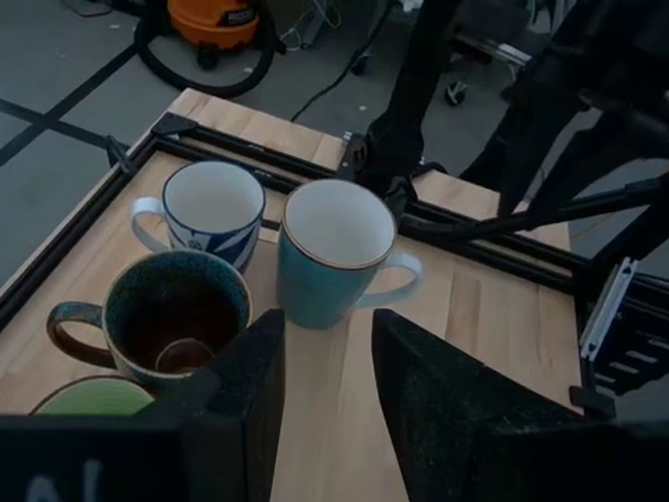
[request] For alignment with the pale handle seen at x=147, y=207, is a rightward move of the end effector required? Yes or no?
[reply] no
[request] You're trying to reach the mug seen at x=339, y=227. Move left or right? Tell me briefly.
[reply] Right, I think.
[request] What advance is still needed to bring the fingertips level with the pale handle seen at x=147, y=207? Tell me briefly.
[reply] 266 millimetres more.
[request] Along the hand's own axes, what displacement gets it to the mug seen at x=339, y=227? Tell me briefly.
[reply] It's 25 millimetres right, 49 millimetres down and 255 millimetres forward.
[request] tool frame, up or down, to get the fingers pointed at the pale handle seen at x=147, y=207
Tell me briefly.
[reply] The gripper should go down.
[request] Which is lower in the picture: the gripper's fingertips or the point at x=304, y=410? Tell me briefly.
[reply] In the picture, the point at x=304, y=410 appears lower than the gripper's fingertips.
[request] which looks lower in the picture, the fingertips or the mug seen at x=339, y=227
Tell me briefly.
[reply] In the picture, the fingertips appear lower than the mug seen at x=339, y=227.
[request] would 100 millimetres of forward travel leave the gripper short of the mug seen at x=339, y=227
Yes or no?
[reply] yes
